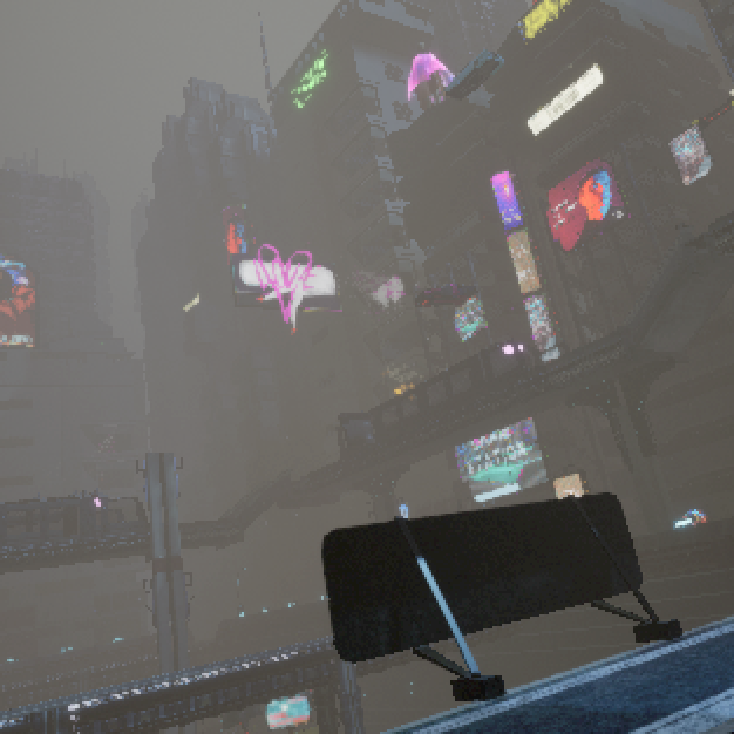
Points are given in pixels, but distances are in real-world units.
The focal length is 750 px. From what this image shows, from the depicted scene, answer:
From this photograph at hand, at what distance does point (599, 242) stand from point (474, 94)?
20652 mm

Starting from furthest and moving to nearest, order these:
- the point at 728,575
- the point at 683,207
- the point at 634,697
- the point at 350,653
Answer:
the point at 683,207
the point at 728,575
the point at 350,653
the point at 634,697

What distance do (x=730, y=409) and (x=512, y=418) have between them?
13805 millimetres

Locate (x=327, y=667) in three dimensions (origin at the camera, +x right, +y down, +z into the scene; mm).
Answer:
(-1900, 14369, 38381)

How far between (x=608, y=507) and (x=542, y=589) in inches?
114

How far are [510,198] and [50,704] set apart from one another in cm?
5401

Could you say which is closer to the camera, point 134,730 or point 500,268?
point 134,730

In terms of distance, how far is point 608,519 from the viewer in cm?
1672

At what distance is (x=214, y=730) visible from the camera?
7665 cm

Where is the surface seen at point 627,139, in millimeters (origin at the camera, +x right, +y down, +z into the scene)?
(19259, -16976, 53580)

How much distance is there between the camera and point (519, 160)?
6725 cm

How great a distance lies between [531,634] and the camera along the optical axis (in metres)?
45.8

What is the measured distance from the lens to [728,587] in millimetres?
35603

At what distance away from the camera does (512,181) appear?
6171 centimetres

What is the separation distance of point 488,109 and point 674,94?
54.1 feet

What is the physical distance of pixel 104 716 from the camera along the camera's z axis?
32.9 m

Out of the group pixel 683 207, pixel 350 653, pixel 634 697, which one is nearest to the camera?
pixel 634 697

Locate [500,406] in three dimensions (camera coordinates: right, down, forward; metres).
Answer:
(8.73, 2.34, 49.17)

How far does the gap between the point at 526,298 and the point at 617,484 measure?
1568cm

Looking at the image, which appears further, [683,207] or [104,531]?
[104,531]

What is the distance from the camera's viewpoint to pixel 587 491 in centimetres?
4442

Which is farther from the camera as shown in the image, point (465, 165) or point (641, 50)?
point (465, 165)

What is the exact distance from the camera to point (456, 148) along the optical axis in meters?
67.8
